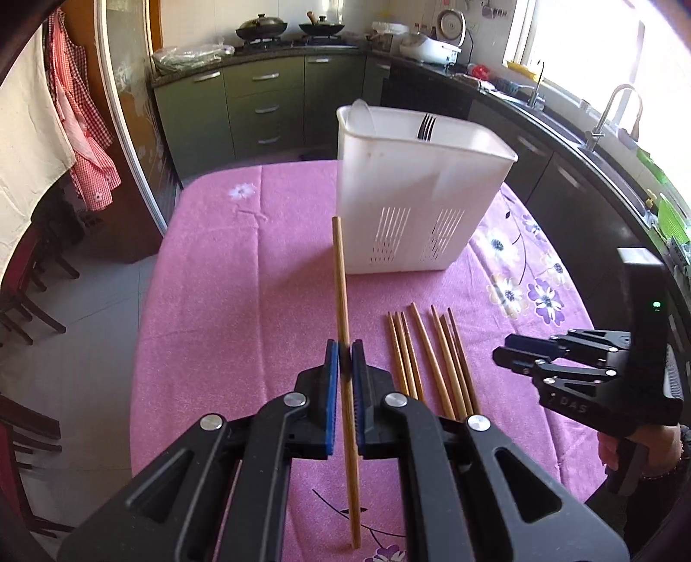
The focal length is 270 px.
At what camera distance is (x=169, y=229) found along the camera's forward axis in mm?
304

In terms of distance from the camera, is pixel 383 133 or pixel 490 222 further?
pixel 490 222

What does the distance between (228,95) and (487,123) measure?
4.332 ft

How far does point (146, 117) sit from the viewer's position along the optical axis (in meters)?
0.843

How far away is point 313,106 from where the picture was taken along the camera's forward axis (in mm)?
1402

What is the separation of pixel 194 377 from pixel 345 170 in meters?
0.217

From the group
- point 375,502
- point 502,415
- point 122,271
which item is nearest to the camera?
point 375,502

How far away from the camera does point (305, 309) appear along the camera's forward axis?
0.255 m

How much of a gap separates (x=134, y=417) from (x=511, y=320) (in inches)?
16.28

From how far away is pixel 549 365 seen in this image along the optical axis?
145 millimetres

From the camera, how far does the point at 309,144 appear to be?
1651 millimetres

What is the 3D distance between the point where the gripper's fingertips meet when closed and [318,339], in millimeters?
112

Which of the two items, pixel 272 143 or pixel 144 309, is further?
pixel 272 143

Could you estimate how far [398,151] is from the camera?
15.7cm

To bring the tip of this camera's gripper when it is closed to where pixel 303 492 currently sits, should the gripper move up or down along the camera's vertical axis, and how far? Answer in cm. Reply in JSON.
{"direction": "down", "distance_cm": 13.0}

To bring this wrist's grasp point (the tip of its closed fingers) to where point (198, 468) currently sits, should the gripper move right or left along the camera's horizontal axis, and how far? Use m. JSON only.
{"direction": "left", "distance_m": 0.035}

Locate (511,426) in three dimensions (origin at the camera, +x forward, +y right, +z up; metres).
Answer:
(0.195, 0.166, -0.140)

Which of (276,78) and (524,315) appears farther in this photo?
(276,78)

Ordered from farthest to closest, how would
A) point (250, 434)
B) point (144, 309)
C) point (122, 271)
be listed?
point (122, 271), point (144, 309), point (250, 434)

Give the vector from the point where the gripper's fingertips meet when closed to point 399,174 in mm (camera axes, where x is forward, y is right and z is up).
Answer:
(44, 40, 112)

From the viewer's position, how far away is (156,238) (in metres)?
1.064

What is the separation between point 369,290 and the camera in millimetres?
272

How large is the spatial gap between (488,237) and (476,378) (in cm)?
20.9

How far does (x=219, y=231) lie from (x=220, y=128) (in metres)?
1.413

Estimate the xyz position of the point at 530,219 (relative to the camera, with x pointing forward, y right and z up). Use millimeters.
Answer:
(373, 329, 112)

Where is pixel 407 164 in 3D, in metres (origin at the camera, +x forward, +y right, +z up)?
(0.167, 0.045, 0.082)

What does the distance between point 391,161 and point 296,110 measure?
1.611m
